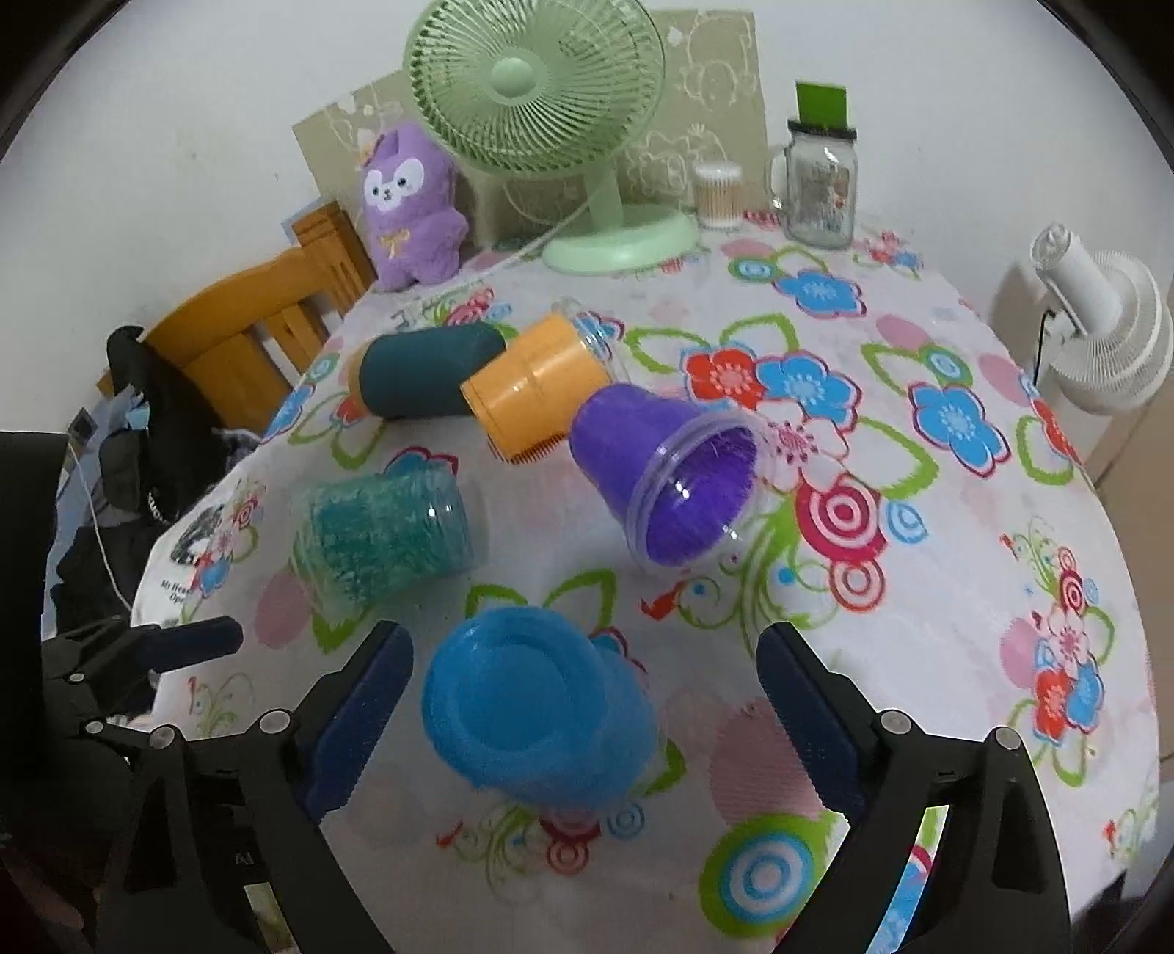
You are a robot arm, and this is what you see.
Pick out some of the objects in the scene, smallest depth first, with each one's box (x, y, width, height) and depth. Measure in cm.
- blue cup: [422, 607, 235, 205]; 11.0 cm
- purple cup: [570, 384, 203, 186]; 20.9 cm
- orange cup: [461, 313, 152, 147]; 23.6 cm
- glass jar: [767, 120, 91, 130]; 33.6 cm
- toothpick container: [693, 161, 52, 69]; 39.1 cm
- purple plush toy: [362, 123, 106, 168]; 43.1 cm
- wooden chair: [145, 203, 229, 230]; 59.2 cm

